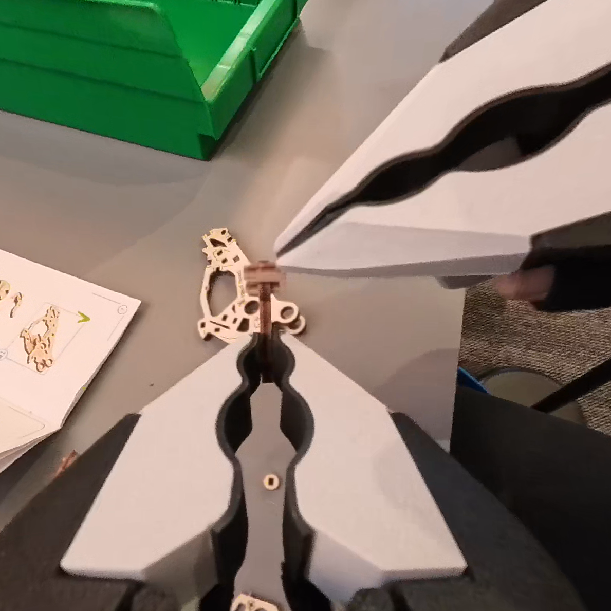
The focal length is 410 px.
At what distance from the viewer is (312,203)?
0.125 meters

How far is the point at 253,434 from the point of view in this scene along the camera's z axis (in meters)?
0.213

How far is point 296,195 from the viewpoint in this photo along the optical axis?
0.998ft

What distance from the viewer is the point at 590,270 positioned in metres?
0.119

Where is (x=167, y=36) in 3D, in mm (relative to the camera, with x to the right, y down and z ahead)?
(-76, -138, 241)

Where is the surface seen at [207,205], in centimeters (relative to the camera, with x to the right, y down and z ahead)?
(-7.1, -6.6, 30.1)

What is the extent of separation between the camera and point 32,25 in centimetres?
26.7

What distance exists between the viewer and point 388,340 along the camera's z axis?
243mm

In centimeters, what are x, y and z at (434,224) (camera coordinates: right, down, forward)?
(3.0, -1.8, 10.9)

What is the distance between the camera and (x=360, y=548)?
0.201ft

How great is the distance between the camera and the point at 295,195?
0.304m

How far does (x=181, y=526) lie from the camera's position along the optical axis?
62mm

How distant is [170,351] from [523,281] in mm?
186
